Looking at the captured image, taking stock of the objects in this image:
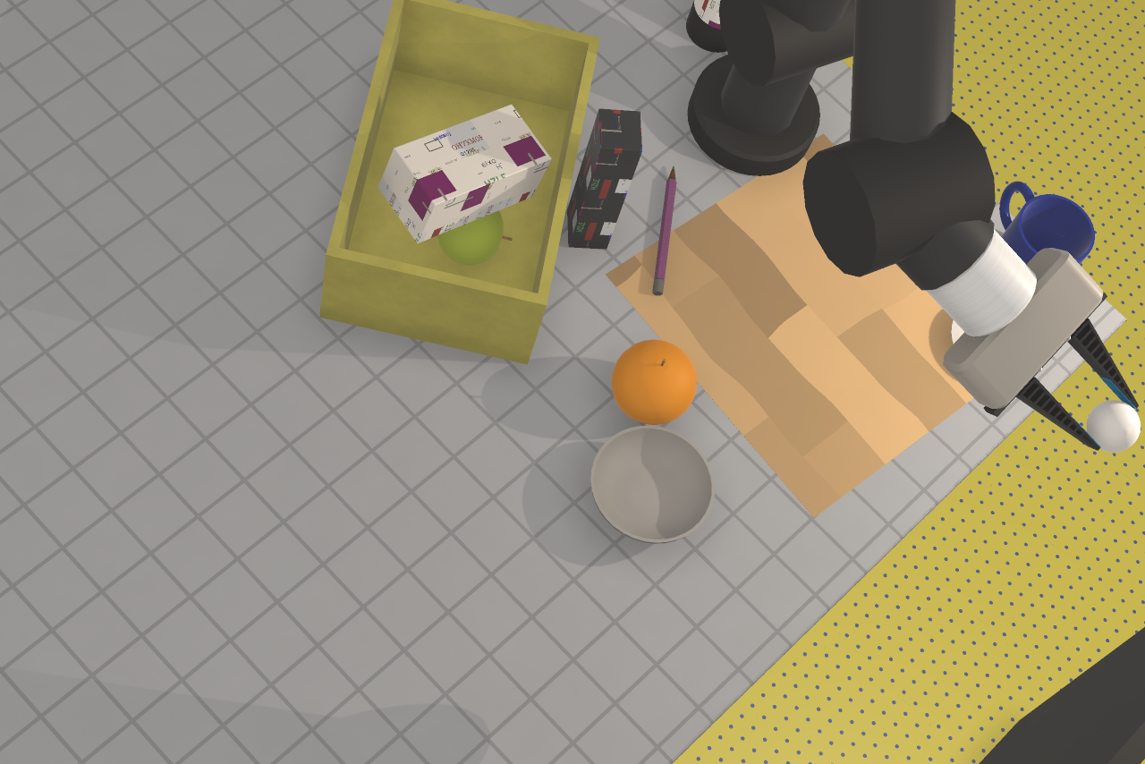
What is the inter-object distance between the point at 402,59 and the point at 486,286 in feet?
1.073

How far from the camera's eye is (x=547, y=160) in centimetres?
177.9

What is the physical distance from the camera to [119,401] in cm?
173.7

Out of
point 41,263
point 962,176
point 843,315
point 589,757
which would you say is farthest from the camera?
point 843,315

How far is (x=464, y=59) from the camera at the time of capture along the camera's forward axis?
6.237 ft

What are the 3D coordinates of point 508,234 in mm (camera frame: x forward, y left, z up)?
(1875, 62, 143)

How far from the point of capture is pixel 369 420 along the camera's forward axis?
1769mm

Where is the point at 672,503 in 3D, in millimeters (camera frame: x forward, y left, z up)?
(1778, -92, -112)

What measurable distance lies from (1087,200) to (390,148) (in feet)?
4.988

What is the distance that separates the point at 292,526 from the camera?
1712 millimetres

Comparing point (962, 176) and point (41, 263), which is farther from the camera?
point (41, 263)

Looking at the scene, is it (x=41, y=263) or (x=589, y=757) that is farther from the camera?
(x=41, y=263)

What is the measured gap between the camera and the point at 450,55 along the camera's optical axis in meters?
1.898

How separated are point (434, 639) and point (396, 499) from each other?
0.135 metres

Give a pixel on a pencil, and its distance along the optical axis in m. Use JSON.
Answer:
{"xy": [665, 234], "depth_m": 1.896}

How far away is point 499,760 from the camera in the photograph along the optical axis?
1.651 m

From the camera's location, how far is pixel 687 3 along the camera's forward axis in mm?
2036

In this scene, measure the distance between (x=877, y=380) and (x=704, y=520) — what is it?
0.830 ft

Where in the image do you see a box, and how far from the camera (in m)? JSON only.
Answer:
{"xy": [463, 173], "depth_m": 1.739}
